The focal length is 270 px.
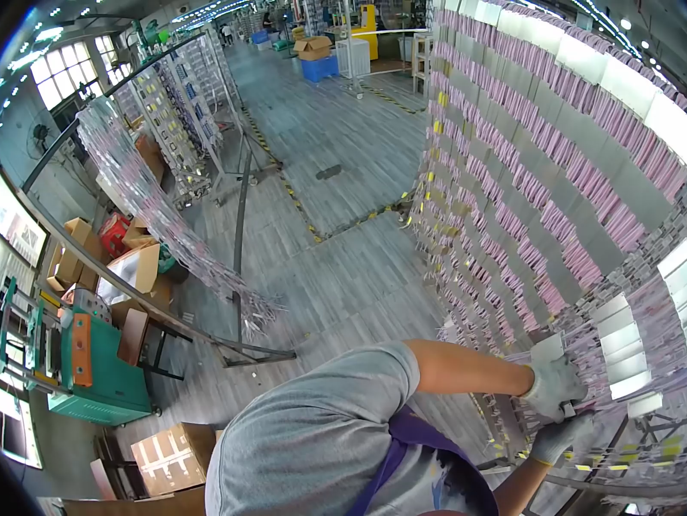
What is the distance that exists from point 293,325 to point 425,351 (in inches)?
50.33

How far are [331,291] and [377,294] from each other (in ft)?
0.941

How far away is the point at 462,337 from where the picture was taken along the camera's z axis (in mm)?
1265

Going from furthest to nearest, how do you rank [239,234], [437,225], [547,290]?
[239,234] > [437,225] > [547,290]

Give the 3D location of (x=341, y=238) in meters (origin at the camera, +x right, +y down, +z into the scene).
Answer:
(-0.018, -0.141, 1.917)

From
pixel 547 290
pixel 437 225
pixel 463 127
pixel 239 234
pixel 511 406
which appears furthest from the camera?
pixel 239 234

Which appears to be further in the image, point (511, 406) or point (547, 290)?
point (547, 290)

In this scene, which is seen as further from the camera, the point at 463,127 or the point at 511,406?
the point at 463,127

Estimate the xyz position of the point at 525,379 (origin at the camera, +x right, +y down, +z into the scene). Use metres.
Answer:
(0.276, 0.188, 0.305)

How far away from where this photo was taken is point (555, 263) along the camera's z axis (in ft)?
1.695

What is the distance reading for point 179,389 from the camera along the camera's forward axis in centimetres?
133.4

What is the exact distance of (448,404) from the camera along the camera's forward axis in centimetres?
117.4

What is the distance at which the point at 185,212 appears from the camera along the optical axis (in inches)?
84.21

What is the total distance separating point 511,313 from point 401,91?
3.240m

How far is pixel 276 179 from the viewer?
2.283 meters

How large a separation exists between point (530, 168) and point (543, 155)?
68 millimetres

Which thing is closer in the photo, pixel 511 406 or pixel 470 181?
pixel 511 406

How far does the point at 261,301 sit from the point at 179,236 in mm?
729

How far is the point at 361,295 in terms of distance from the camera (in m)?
1.629

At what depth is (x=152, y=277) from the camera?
1.373 metres

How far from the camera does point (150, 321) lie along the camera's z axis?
3.845 feet

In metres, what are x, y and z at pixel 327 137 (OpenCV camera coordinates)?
(-0.181, -1.225, 2.506)

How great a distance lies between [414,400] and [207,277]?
3.984ft
